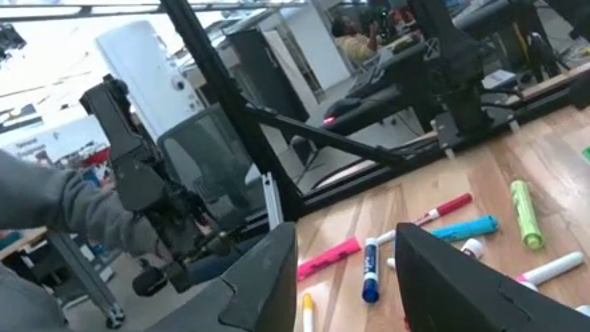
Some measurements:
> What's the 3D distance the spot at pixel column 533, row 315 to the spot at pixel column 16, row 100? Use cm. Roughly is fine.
491
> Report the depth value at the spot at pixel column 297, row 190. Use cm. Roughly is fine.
84
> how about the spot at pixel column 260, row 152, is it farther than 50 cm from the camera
yep
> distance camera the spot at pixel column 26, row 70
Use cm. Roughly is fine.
409
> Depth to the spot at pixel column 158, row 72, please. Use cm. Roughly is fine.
379
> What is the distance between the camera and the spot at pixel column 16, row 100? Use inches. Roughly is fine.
163
